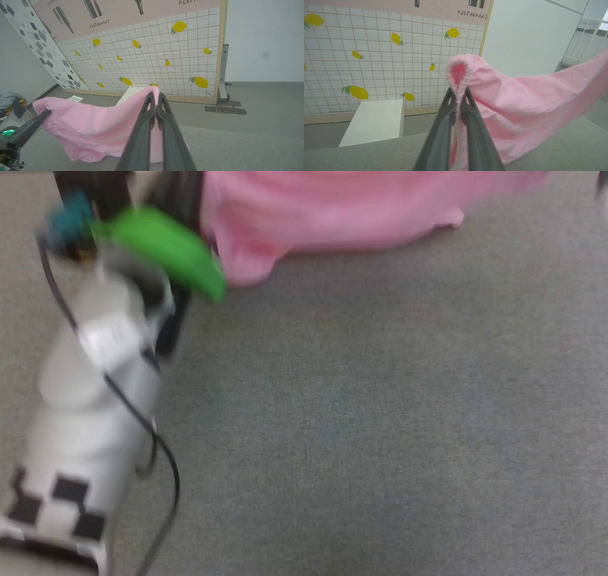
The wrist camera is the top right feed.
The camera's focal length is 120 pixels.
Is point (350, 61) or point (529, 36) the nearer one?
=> Point (350, 61)
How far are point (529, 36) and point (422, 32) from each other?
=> 91.8 centimetres
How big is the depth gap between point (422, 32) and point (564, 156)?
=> 29.0 centimetres
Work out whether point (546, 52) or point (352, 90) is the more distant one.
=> Point (546, 52)
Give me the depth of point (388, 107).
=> 65.0 centimetres
